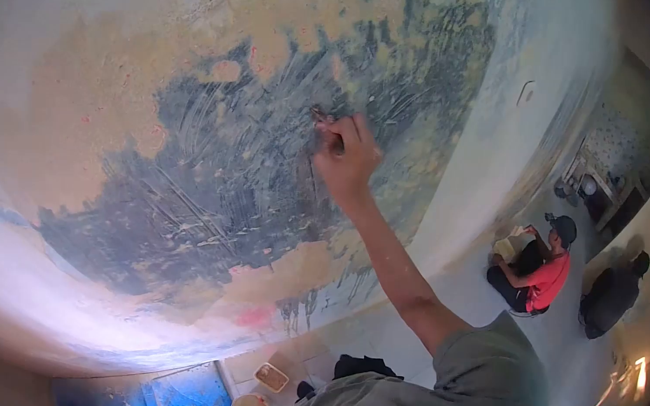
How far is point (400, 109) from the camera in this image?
401 millimetres

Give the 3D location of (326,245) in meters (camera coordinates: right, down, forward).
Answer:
(0.005, 0.101, 0.636)

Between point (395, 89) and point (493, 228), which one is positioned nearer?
point (395, 89)

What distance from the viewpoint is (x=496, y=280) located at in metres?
1.53

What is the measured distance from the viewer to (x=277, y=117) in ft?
1.06

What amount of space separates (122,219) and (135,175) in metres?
0.10

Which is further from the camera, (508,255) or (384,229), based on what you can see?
(508,255)

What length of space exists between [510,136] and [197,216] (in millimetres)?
882

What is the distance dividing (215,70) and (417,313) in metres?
0.44

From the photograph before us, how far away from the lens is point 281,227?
0.50 metres

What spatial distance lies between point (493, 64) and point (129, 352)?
1.51 m

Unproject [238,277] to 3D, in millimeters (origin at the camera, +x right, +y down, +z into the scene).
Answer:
(-196, 174, 583)

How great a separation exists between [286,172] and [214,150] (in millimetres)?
122

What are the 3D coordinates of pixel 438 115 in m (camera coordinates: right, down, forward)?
(0.217, -0.160, 0.453)

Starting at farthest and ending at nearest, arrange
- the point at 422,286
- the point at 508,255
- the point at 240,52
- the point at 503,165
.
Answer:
the point at 508,255 > the point at 503,165 > the point at 422,286 > the point at 240,52

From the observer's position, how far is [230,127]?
0.990 ft

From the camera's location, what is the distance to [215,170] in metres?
0.34

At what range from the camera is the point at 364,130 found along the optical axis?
332 millimetres

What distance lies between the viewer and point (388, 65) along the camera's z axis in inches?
12.80

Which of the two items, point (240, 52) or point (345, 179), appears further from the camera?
point (345, 179)

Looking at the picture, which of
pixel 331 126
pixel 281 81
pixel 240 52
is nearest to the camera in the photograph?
pixel 240 52

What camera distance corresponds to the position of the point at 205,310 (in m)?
0.66

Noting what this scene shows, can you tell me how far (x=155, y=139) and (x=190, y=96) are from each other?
69 mm
